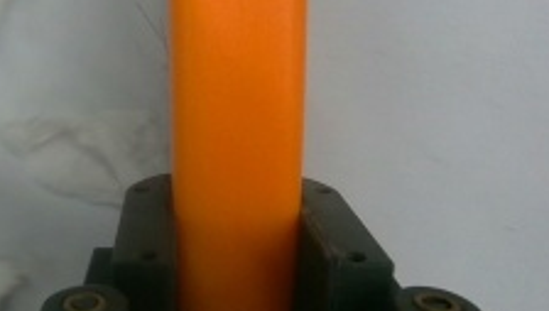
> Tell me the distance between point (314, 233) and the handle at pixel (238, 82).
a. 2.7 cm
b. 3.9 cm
a.
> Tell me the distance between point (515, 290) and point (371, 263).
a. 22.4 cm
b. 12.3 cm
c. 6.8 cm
b.
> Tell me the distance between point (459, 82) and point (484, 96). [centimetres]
0.9 cm.
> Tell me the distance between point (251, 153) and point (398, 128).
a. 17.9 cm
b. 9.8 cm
b.
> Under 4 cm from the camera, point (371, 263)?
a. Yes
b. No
b.
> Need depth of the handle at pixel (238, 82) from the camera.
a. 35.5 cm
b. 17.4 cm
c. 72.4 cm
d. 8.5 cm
d.
